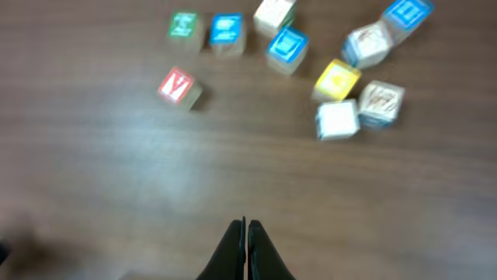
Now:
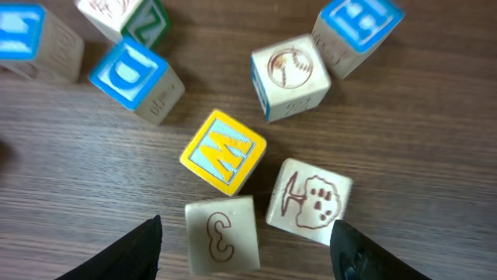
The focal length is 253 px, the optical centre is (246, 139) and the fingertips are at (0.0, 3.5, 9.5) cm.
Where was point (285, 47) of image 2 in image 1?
[365, 30]
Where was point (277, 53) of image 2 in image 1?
[361, 33]
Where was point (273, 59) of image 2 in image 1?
[359, 37]
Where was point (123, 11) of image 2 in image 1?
[280, 13]
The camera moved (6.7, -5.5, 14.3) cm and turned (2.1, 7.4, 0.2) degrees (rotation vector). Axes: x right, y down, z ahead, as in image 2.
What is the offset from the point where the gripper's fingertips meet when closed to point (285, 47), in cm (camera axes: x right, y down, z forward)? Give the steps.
Same point in image 1: (365, 30)
Lens distortion: too large to triangulate
Depth ≈ 12.7 cm
Right of the camera = (x − centre x) × depth / focal length = (285 − 246) × 12.7 / 253 = 2.0 cm
Down from the camera = (y − centre y) × depth / focal length = (47 − 139) × 12.7 / 253 = -4.6 cm
Offset = (right, down, depth) − fingertips = (2.0, -4.6, 12.7) − (0.0, 3.5, 9.5) = (2.0, -8.1, 3.2) cm
Is that point where the fingertips would close? no
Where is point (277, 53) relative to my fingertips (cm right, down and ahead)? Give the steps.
Same point in image 1: (361, 33)
Lens distortion: small
With the camera's turn undone = (361, 33) rotated by (-2.1, -7.4, -0.2) degrees = (322, 48)
Parallax in x = 322 − 277 = 45 px
Pixels from centre = 322 − 246 = 76 px
Depth = (focal length × move right − pixels from centre × move ahead) / parallax = (253 × 6.7 − 76 × 14.3) / 45 = (1695.1 − 1086.8) / 45 = 608.3 / 45 = 13.5 cm
Right of the camera = (x − centre x) × depth / focal length = (277 − 246) × 13.5 / 253 = 1.7 cm
Down from the camera = (y − centre y) × depth / focal length = (53 − 139) × 13.5 / 253 = -4.6 cm
Offset = (right, down, depth) − fingertips = (1.7, -4.6, 13.5) − (0.0, 3.5, 9.5) = (1.7, -8.1, 4.0) cm
Is that point where the fingertips would close? no
